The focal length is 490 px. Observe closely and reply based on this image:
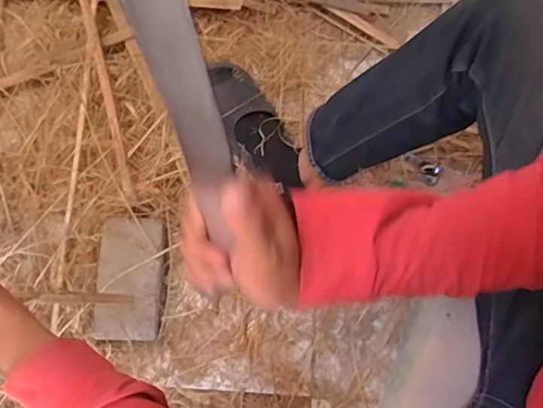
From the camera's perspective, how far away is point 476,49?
1.750 ft

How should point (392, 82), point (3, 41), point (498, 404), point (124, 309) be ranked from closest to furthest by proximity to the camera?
1. point (498, 404)
2. point (392, 82)
3. point (124, 309)
4. point (3, 41)

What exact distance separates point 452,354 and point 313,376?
304 mm

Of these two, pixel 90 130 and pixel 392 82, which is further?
pixel 90 130

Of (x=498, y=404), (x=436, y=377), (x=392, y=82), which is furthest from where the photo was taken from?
(x=392, y=82)

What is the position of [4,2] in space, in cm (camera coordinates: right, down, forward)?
(-57.7, -43.4, 106.1)

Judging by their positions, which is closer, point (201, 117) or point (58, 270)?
point (201, 117)

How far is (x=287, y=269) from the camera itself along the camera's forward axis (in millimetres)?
346

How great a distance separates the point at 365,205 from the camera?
1.324 ft

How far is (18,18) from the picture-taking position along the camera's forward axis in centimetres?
105.0

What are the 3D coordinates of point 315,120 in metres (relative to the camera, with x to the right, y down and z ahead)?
(0.072, -0.137, 0.803)

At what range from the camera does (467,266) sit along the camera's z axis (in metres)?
0.392

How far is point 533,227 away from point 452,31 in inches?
11.57

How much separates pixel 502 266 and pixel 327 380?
51.7 cm

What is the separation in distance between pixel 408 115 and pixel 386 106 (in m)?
0.043

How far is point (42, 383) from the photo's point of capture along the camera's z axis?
0.354 metres

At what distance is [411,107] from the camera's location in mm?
628

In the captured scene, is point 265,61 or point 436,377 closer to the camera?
point 436,377

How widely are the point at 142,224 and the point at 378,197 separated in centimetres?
56.0

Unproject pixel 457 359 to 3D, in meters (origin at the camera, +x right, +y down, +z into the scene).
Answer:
(0.226, 0.189, 0.598)

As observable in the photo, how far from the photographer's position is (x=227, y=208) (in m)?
0.303

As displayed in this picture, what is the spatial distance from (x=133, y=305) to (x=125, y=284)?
4.4 cm

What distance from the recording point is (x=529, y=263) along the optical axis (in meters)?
0.393
